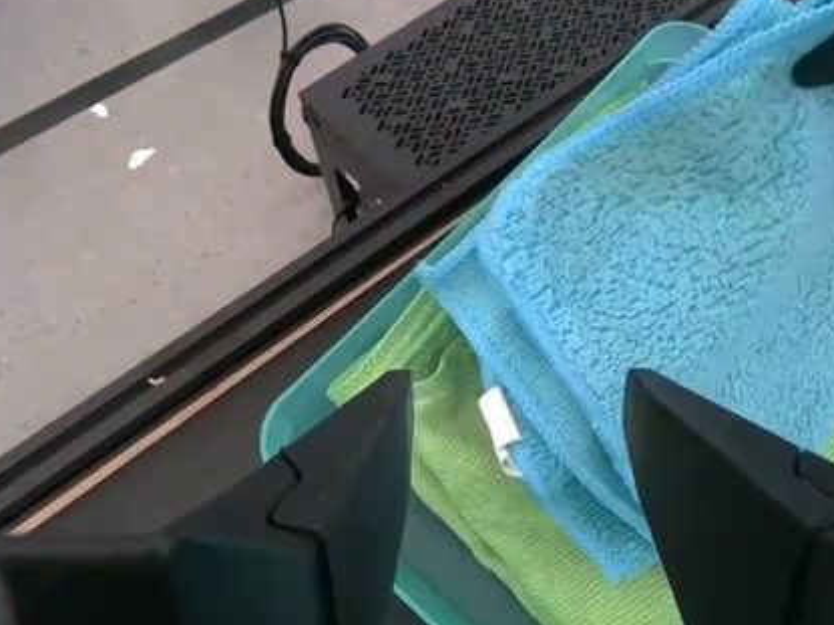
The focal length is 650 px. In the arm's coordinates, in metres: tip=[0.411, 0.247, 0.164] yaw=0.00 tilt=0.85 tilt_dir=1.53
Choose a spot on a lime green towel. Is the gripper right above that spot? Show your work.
Lime green towel: at (459, 453)
Going straight down, the gripper lands at: (475, 532)
Gap right in the picture ≈ -0.007 m
Gap up in the picture ≈ 0.024 m
Picture right, in the arm's axes = (cos(yaw), sin(yaw)) = (cos(0.00), sin(0.00)) = (1.000, 0.000)
Picture up, in the arm's axes = (-sin(yaw), cos(yaw)) = (0.000, 1.000)
Move = gap right · picture right + gap up · picture up = -0.007 · (1.000, 0.000) + 0.024 · (0.000, 1.000) = (-0.007, 0.024) m
Goal = tip + move = (0.411, 0.247) + (-0.007, 0.024) = (0.404, 0.271) m
Distance to move = √((-0.007)² + 0.024²) = 0.025 m
Lined up (within 0.02 m)? 0.025 ≥ 0.02, so no
